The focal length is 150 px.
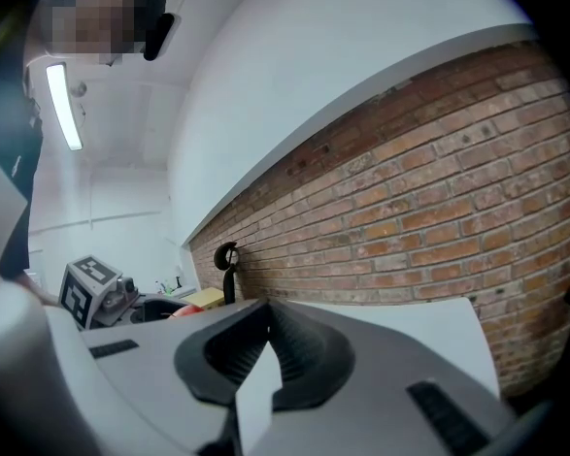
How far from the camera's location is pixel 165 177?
209.3 cm

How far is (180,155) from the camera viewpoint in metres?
1.390

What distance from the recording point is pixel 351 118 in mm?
426

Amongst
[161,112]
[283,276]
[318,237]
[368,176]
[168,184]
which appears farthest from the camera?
[168,184]

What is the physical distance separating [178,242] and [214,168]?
1.771 metres

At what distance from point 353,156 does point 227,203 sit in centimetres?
78.2

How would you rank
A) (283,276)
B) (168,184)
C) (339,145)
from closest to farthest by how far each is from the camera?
(339,145), (283,276), (168,184)

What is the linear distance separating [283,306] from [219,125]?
99.9cm

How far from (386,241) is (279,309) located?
46.7 cm

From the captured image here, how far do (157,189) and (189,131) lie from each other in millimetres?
1535

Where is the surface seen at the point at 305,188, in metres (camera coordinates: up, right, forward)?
(0.164, 0.085, 0.600)

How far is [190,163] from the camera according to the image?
114.1 centimetres

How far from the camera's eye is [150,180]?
1.926 m

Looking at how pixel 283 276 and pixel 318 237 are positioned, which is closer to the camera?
pixel 318 237

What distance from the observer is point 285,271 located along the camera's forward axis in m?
0.741

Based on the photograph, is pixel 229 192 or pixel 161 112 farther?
pixel 161 112

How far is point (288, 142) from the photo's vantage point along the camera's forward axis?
0.493 metres

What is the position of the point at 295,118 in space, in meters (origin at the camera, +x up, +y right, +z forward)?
(0.360, 0.038, 0.421)

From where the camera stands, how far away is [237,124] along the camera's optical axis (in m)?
0.623

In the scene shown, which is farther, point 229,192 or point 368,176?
point 229,192

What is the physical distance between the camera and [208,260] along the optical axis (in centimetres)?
151.1

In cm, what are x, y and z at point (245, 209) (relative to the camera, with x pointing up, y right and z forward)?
(12.0, -24.9, 89.7)

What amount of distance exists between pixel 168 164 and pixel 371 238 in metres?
2.934
